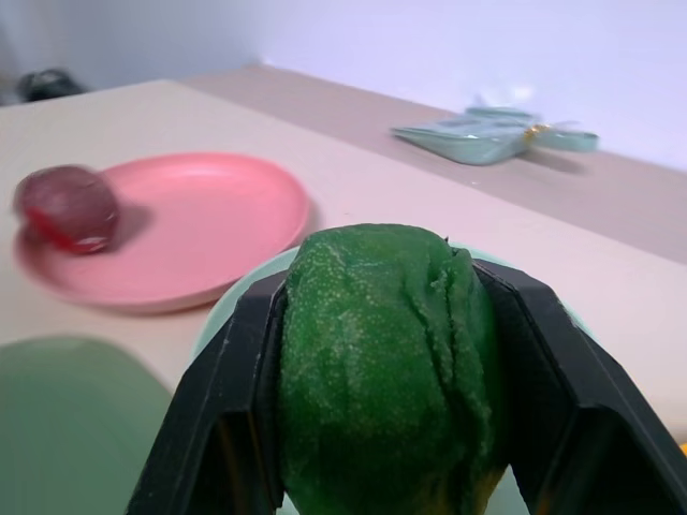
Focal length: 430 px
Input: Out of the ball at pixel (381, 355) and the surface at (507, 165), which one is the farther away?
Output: the surface at (507, 165)
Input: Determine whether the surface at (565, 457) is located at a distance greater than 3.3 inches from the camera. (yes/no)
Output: no
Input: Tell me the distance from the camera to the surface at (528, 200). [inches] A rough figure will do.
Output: 15 inches
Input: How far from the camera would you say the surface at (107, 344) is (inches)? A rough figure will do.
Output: 9 inches
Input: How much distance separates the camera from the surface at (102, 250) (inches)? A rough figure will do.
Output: 12 inches
